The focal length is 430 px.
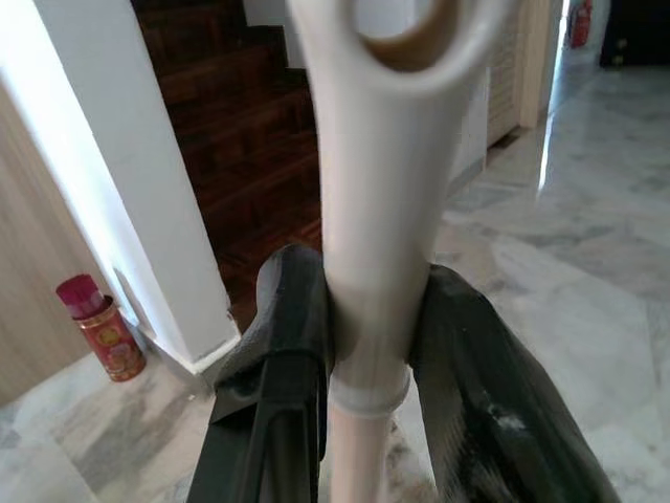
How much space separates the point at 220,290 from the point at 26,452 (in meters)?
0.591

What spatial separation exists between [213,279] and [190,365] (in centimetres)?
23.0

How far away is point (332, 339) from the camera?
0.087 m

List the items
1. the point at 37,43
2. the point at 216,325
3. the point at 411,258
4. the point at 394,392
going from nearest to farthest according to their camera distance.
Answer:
the point at 411,258
the point at 394,392
the point at 37,43
the point at 216,325

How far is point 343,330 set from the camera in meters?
0.087

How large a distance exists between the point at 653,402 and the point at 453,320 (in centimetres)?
112.0

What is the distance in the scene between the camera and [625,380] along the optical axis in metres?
0.969

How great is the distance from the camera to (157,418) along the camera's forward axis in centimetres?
105.1

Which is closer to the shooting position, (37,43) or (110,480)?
(37,43)

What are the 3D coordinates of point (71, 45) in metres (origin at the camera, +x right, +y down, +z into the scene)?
(-0.429, -0.329, 0.696)

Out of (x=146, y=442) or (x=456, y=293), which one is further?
(x=146, y=442)

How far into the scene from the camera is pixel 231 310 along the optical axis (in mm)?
1087

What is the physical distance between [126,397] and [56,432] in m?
0.166

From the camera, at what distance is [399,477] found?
2.806 feet

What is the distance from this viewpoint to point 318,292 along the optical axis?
0.264 ft

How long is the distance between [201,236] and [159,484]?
0.533 meters

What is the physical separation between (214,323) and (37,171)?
582mm

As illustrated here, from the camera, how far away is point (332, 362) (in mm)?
88

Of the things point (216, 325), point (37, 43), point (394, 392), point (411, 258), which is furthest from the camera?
point (216, 325)

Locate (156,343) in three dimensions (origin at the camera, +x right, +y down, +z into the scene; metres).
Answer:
(-0.486, 0.252, 1.153)

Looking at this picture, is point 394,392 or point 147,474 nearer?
point 394,392

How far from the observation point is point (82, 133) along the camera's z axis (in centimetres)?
78.1

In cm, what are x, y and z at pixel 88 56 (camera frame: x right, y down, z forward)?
(-41.4, -32.1, 71.5)
